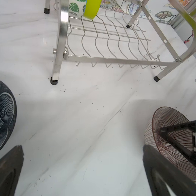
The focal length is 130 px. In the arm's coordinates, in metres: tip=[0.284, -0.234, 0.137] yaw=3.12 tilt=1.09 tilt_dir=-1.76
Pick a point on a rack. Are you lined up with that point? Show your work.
Rack: at (100, 39)
Where the gripper would land if lowered straight down: (56, 164)
Gap right in the picture ≈ 0.100 m
Gap up in the picture ≈ 0.313 m
Picture right, in the arm's axes = (cos(yaw), sin(yaw)) = (cos(3.12), sin(3.12)) = (-1.000, 0.022)
Picture up, in the arm's axes = (-sin(yaw), cos(yaw)) = (-0.022, -1.000)
Move = gap right × picture right + gap up × picture up = 0.100 × (-1.000, 0.022) + 0.313 × (-0.022, -1.000) = (-0.107, -0.311) m
New position = tip + move = (0.284, -0.234) + (-0.107, -0.311) = (0.177, -0.545) m
Distance to move = √((-0.107)² + (-0.311)²) = 0.329 m
Lined up (within 0.02 m)? 0.329 ≥ 0.02, so no
